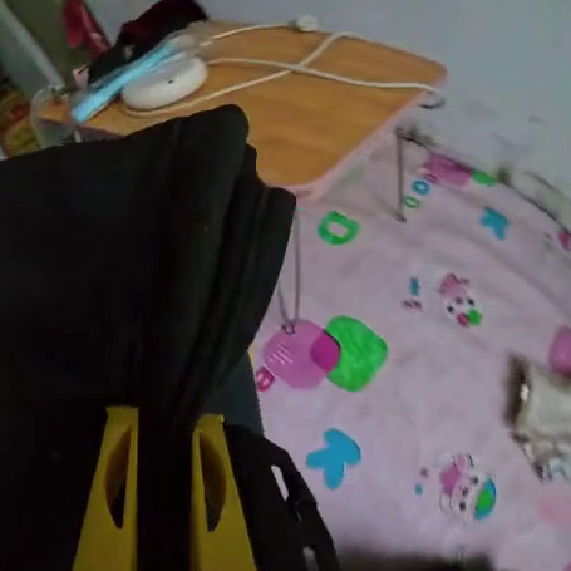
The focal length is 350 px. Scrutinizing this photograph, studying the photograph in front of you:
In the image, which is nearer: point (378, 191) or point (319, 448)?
point (319, 448)

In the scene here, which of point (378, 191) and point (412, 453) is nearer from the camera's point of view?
point (412, 453)

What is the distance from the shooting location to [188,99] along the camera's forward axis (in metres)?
0.431

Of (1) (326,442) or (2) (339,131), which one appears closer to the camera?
(2) (339,131)

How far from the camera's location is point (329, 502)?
1.376 feet

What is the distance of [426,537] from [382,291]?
1.279ft

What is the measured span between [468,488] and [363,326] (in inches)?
11.51

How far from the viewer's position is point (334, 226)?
72.7 cm

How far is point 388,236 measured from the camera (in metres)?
0.706

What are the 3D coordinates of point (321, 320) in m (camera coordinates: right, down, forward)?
(0.060, 0.055, 0.591)

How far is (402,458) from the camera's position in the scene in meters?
0.456

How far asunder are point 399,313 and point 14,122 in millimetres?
2991

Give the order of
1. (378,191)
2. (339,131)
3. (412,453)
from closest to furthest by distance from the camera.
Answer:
(339,131) → (412,453) → (378,191)

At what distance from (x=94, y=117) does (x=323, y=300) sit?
1.481 feet

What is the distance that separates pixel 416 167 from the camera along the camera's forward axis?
0.851 m

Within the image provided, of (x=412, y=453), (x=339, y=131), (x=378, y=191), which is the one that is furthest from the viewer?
(x=378, y=191)

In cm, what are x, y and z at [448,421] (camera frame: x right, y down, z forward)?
(25.4, 17.7, 48.7)

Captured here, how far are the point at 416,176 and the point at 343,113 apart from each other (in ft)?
1.707

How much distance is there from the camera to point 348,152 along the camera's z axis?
33.1 cm

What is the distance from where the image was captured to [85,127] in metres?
0.426

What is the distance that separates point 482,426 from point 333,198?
0.513 meters

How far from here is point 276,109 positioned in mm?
383

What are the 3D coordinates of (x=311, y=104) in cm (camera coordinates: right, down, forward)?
(4.0, -20.1, 38.7)
